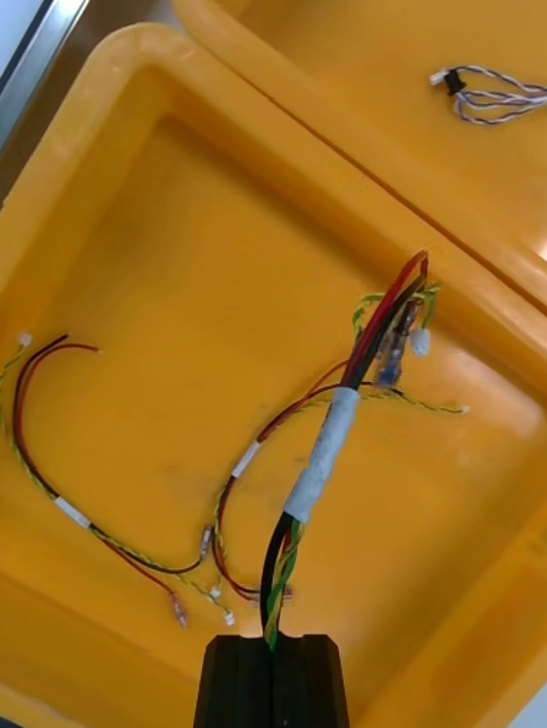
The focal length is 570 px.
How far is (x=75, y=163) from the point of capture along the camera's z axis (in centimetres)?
22.2

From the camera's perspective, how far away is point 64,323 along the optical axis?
29.8cm

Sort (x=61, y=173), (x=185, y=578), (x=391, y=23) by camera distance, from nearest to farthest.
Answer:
(x=61, y=173) < (x=391, y=23) < (x=185, y=578)

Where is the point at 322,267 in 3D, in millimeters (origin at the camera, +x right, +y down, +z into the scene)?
(26, -51, 301)

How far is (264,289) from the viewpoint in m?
0.301

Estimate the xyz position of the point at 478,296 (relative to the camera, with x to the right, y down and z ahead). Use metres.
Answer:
(0.088, -0.029, 0.244)

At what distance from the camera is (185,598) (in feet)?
1.093

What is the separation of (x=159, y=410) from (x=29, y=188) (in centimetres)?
13.2

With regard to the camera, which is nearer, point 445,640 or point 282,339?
point 282,339

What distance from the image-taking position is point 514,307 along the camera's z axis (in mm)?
246

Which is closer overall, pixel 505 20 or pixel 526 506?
pixel 505 20

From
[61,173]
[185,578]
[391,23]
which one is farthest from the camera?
[185,578]

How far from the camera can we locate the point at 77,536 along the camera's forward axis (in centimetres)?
32.2

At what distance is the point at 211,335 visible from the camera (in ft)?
0.997

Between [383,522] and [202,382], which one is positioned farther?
[383,522]

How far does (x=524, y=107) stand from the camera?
0.289 m

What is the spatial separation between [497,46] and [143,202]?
19.3 cm

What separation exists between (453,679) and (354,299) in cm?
22.5

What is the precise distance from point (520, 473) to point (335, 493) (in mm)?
110

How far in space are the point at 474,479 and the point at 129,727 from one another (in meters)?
0.234

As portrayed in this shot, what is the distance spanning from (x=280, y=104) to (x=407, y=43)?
0.334 ft

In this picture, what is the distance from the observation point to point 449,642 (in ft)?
1.121

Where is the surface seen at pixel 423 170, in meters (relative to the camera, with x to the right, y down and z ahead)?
(0.061, -0.079, 0.234)
